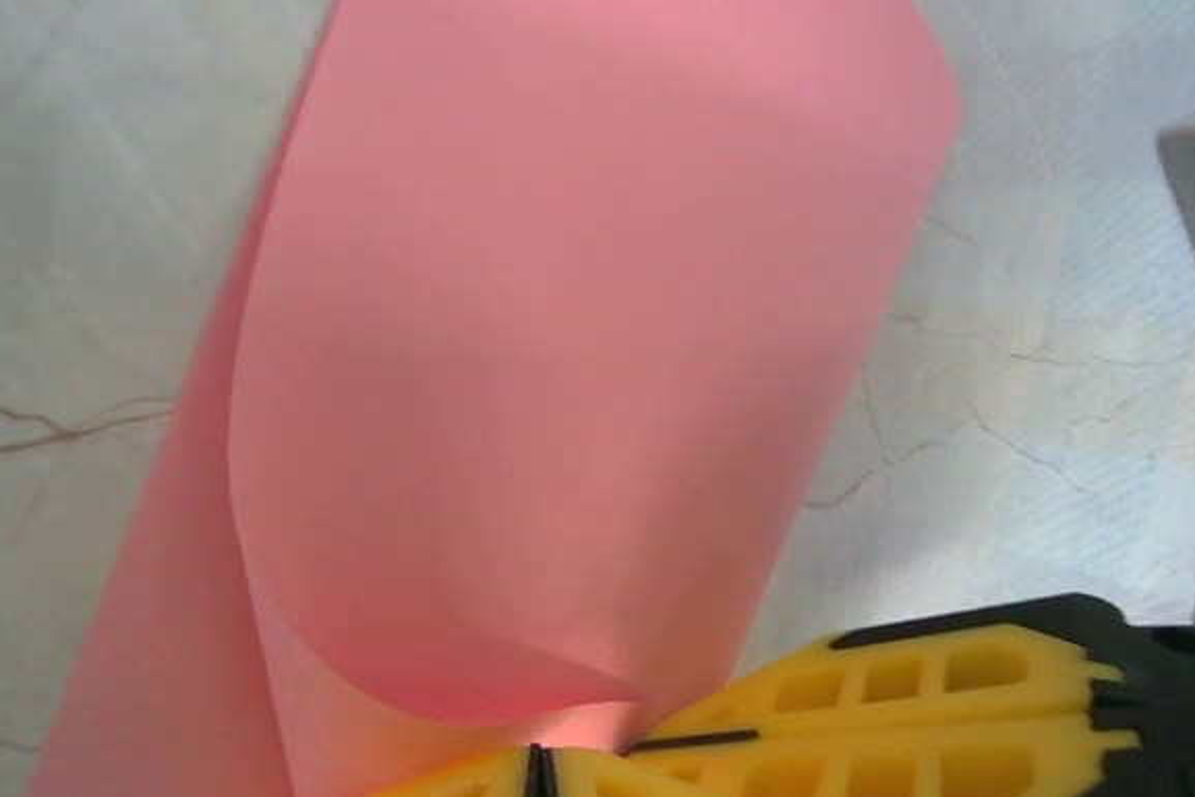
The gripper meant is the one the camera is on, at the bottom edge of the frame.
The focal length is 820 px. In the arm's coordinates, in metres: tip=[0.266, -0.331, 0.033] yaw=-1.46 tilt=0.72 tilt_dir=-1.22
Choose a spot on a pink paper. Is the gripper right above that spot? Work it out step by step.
Pink paper: pixel (580, 230)
Going straight down, the gripper lands at: (471, 735)
Gap right in the picture ≈ 0.017 m
Gap up in the picture ≈ 0.061 m
Picture right, in the arm's axes = (cos(yaw), sin(yaw)) = (cos(-1.46), sin(-1.46)) = (0.111, -0.994)
Picture up, in the arm's axes = (-sin(yaw), cos(yaw)) = (0.994, 0.111)
Move = gap right * picture right + gap up * picture up = 0.017 * (0.111, -0.994) + 0.061 * (0.994, 0.111) = (0.063, -0.010) m
New position = tip + move = (0.266, -0.331) + (0.063, -0.010) = (0.329, -0.341) m
Length of the move = sqrt(0.063^2 + (-0.010)^2) = 0.064 m
Lined up (within 0.02 m)? 0.064 >= 0.02, so no
